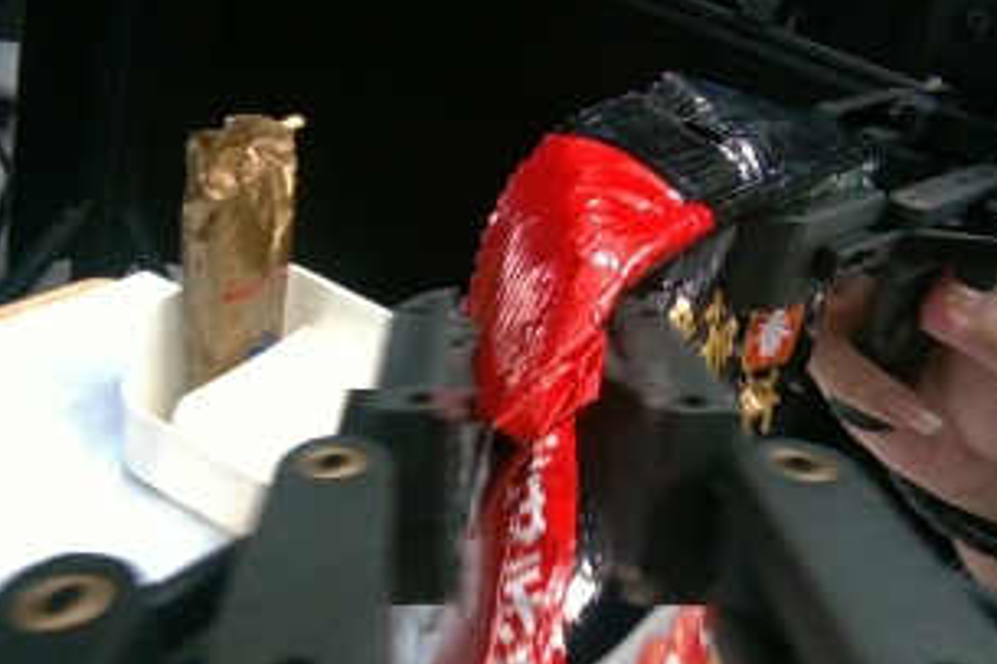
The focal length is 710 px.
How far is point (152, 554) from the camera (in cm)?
33.7
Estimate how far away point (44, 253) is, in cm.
136.0
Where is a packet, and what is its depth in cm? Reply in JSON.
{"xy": [243, 161], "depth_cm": 35.6}
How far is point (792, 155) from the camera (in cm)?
15.3
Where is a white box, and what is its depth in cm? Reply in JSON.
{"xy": [210, 436], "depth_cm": 35.5}
